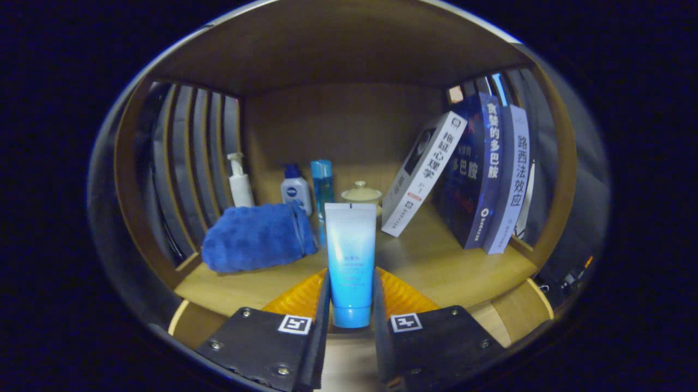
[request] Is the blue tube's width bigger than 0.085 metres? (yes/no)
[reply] no
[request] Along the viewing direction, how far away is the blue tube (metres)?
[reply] Around 0.123 metres.
